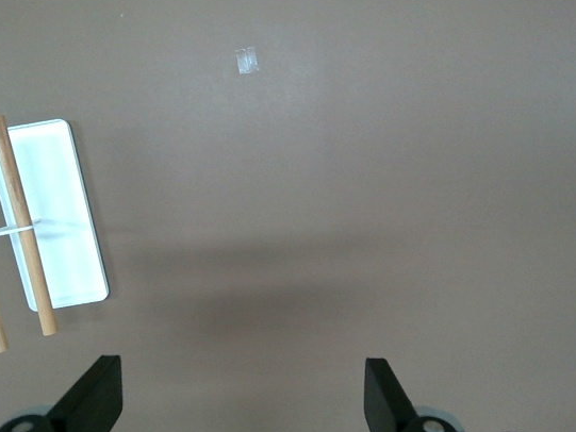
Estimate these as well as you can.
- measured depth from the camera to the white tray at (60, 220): 51.6 cm
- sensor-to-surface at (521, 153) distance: 54.8 cm
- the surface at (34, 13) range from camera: 48.0 cm
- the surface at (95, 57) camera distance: 49.3 cm
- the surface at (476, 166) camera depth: 54.6 cm
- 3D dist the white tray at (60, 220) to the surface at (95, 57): 21.0 cm
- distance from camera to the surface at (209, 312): 55.5 cm
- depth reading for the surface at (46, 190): 51.0 cm
